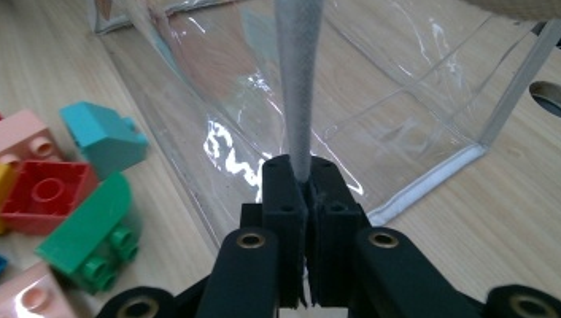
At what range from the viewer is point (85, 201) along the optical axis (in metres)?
0.15

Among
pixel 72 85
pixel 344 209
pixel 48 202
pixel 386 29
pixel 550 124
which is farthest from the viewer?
pixel 386 29

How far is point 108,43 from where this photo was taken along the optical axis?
26.3 centimetres

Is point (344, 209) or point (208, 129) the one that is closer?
point (344, 209)

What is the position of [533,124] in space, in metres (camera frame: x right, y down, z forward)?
(0.201, -0.027, 0.281)

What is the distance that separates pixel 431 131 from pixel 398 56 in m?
0.09

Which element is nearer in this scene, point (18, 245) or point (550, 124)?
point (18, 245)

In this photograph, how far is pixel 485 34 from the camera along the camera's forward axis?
358 millimetres

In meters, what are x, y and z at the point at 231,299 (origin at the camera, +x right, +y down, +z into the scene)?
(-0.008, 0.022, 0.053)

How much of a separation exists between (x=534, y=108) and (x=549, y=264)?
0.15 meters

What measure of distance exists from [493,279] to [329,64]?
189mm

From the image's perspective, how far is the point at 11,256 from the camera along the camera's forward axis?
0.527 feet

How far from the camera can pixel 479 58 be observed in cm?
33.0

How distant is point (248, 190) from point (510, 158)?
7.56 inches

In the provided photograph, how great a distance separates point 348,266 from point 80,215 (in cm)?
12.2

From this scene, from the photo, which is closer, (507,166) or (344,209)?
(344,209)

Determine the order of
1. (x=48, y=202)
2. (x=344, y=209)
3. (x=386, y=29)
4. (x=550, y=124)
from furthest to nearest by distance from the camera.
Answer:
(x=386, y=29) > (x=550, y=124) > (x=48, y=202) > (x=344, y=209)

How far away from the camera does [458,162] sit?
23.9cm

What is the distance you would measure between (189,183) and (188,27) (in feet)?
0.50

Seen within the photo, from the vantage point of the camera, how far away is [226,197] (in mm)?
198

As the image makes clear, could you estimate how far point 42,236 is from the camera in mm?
168

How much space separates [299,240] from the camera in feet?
0.25

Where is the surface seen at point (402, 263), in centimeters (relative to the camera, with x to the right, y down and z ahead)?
(2.2, 1.9, 6.4)
